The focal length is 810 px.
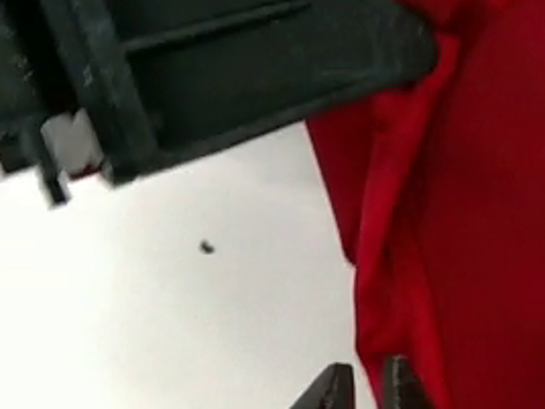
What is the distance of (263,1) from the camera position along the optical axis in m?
0.176

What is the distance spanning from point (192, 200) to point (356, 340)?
78 millimetres

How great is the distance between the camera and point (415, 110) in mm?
203

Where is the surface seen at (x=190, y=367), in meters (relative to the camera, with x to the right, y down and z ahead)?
(-0.029, 0.057, 0.287)

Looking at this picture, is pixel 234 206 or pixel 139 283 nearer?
pixel 234 206

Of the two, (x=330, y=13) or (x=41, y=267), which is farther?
(x=41, y=267)

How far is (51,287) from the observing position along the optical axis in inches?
13.02

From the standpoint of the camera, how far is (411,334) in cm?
21.8

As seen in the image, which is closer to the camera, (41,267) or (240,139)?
(240,139)

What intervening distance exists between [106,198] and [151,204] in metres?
0.023

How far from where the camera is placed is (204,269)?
275 millimetres

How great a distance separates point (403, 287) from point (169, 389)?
0.116 m

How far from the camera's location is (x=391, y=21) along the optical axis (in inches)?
7.41

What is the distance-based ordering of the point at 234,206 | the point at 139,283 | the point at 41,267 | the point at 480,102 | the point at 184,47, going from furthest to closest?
the point at 41,267 → the point at 139,283 → the point at 234,206 → the point at 480,102 → the point at 184,47

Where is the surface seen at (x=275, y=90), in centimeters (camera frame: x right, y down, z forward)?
(0.1, -2.4, 17.8)

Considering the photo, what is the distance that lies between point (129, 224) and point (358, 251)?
0.349ft

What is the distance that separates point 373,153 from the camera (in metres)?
0.214

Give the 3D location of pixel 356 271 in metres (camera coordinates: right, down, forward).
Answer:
(0.023, 0.018, 0.220)

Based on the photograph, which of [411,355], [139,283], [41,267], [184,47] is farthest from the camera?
[41,267]

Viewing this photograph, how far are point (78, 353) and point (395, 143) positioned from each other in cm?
17.7

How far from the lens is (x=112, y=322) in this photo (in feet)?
1.018

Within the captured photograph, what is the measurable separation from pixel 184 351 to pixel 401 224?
0.108 m

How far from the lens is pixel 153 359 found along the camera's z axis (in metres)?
0.298
